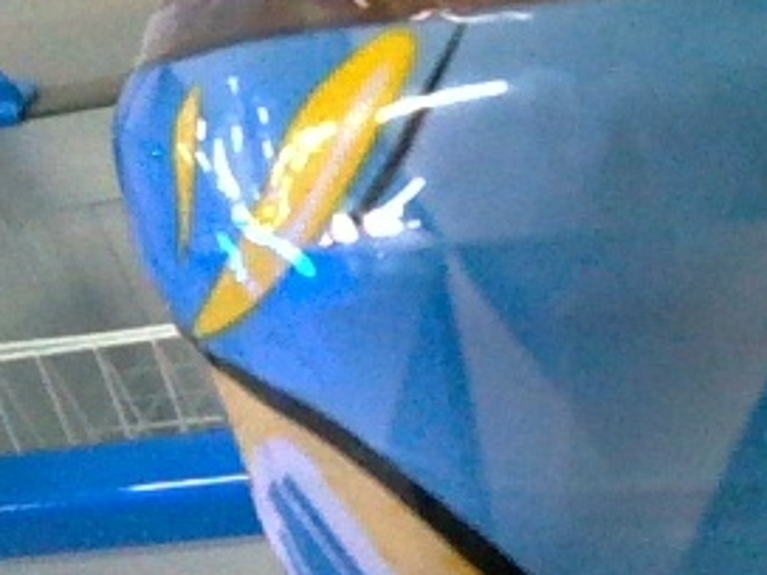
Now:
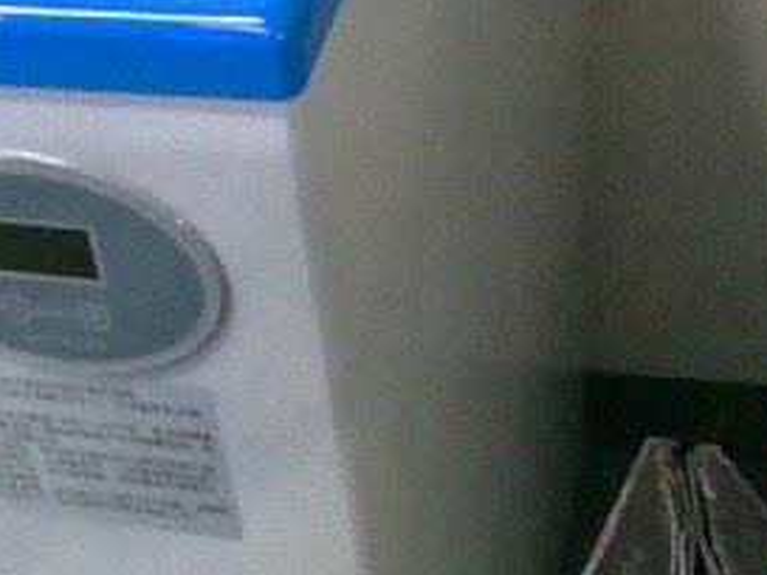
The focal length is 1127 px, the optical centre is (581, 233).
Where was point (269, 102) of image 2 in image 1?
hidden
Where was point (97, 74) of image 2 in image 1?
[206, 527]
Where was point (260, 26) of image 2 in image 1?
hidden
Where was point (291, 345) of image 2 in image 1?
out of view
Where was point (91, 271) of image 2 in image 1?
out of view
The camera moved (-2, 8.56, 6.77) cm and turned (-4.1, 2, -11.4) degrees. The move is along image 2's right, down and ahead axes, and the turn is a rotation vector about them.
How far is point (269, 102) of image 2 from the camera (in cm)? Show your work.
Match in image 1: hidden, so can't triangulate
Depth by eye ≈ 29.6 cm
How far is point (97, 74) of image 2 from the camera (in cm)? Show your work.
Match in image 1: (206, 527)
Lens distortion: small
Corrected for the turn = (206, 527) rotated by (4.1, -2, 11.4) degrees = (124, 363)
Shift in y = 363 − 74 = 289 px
Pixels from centre = 363 − 233 = 130 px
Depth = (focal length × move down − pixels from centre × move ahead) / shift = (1127 × 8.56 − 130 × 6.77) / 289 = (9647.12 − 880.1) / 289 = 8767.02 / 289 = 30.3 cm
